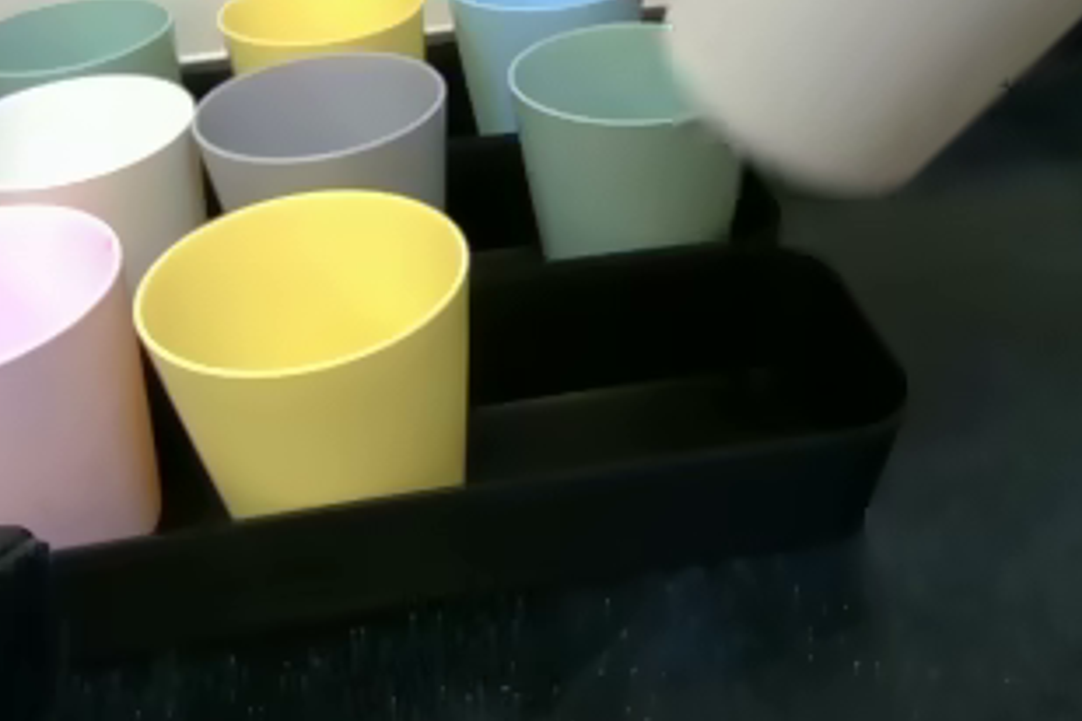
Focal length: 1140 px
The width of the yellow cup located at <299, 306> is 0.064 metres.
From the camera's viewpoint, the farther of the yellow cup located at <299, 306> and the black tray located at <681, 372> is the black tray.
